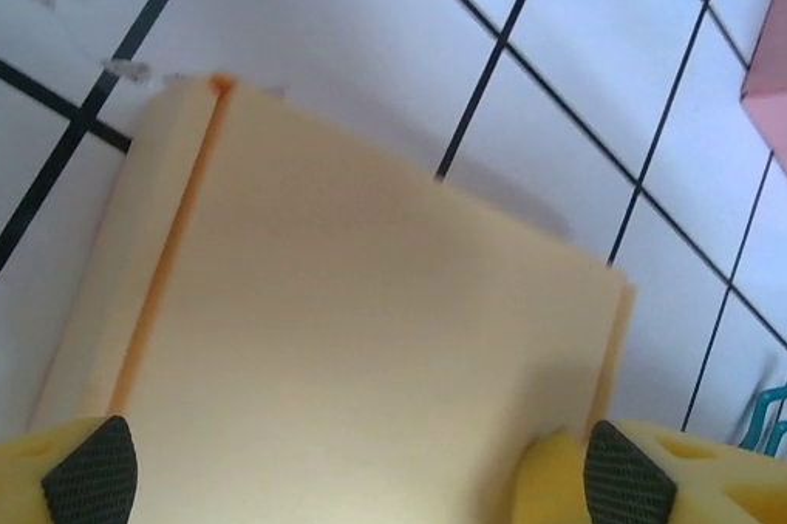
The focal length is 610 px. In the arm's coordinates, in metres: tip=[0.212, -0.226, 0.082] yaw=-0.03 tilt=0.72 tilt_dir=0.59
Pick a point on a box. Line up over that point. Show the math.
Box: at (354, 347)
Spot straight below the gripper: (240, 374)
Error right in the image ≈ 0.028 m
Error up in the image ≈ 0.002 m
Image right, in the arm's axes = (cos(yaw), sin(yaw)) = (cos(-0.03), sin(-0.03)) = (1.000, -0.030)
Image up, in the arm's axes = (-sin(yaw), cos(yaw)) = (0.030, 1.000)
Move = error right × image right + error up × image up = 0.028 × (1.000, -0.030) + 0.002 × (0.030, 1.000) = (0.028, 0.001) m
Target = tip + move = (0.212, -0.226) + (0.028, 0.001) = (0.240, -0.225) m
Distance to move = √(0.028² + 0.001²) = 0.028 m
Lined up already (within 0.02 m)? 0.028 ≥ 0.02, so no
